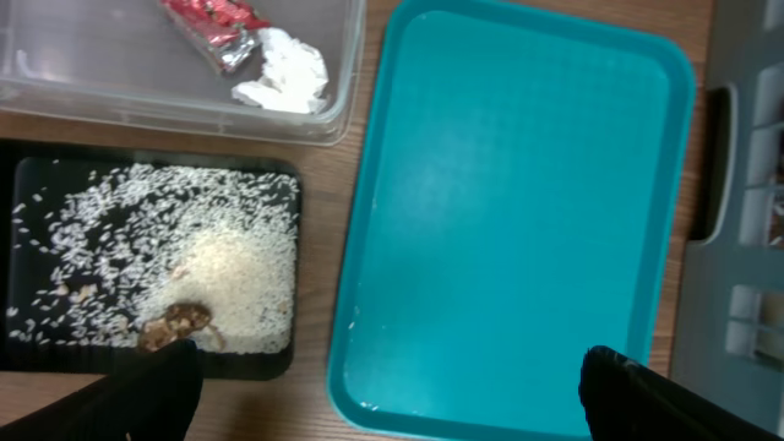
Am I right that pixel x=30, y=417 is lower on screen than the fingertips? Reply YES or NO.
YES
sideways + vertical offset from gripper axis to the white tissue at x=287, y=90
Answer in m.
left by 0.088 m and up by 0.025 m
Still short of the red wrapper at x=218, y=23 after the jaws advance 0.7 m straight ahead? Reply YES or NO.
NO
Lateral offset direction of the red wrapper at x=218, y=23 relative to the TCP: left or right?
left
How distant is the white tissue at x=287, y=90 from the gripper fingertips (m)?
0.290 m
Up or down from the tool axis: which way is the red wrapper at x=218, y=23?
up
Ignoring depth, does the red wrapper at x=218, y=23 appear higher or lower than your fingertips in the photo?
higher
